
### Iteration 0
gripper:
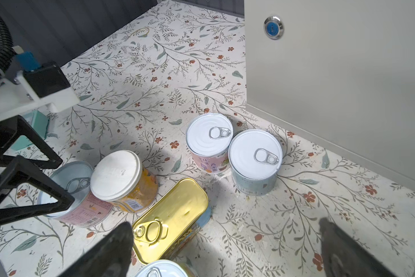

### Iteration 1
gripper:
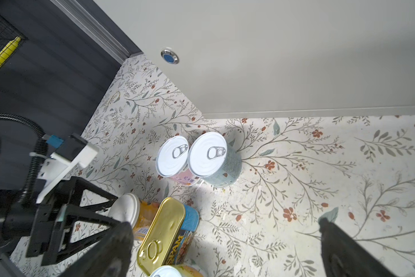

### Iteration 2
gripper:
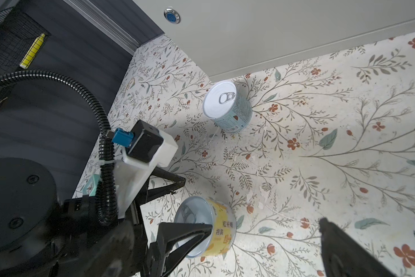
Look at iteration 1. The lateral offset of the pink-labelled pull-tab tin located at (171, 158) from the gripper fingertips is 0.098 m left.
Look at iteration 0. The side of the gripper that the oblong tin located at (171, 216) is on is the left.
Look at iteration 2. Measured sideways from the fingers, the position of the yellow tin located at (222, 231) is 0.005 m left.
